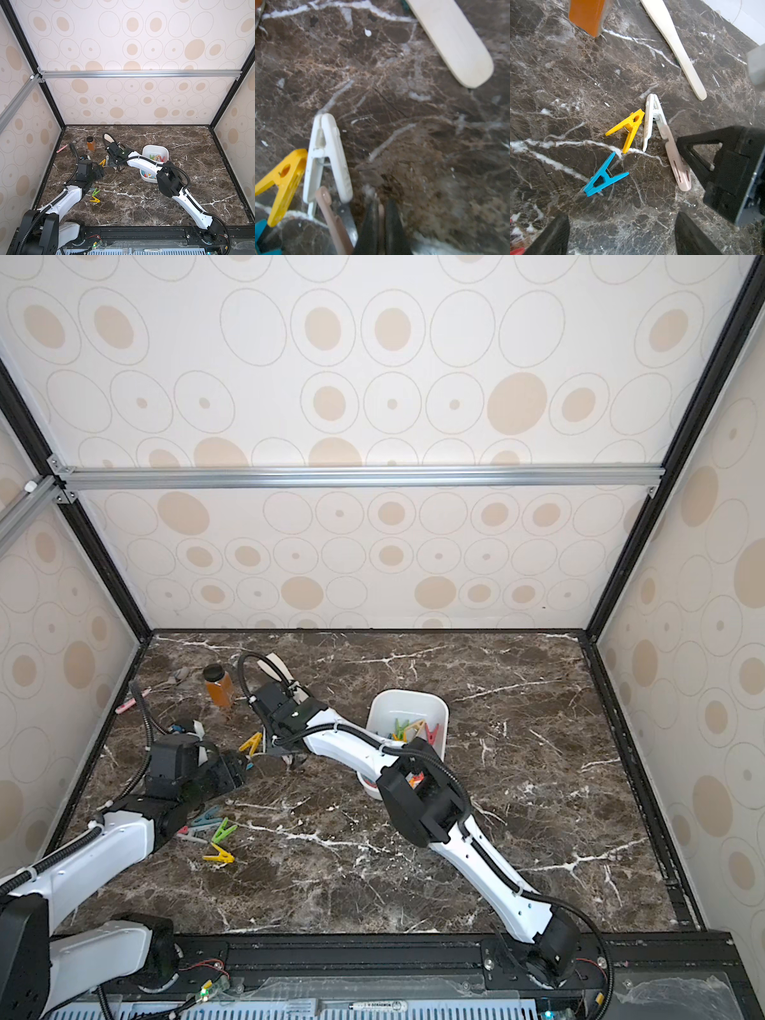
> What move in the gripper's own frame would carry the fingertips to the yellow clothespin at (629, 127)? (in centimetres) No need to be exact. Number only. Positive means right and up and forward.
(1, 1, 11)
> How far ahead of the fingertips, in the direction they point, is the pale pink clothespin at (676, 162)? (in centimetres) No need to be exact. Number only.
10
> The pale pink clothespin at (676, 162) is on the left or the right of the end effector?
right
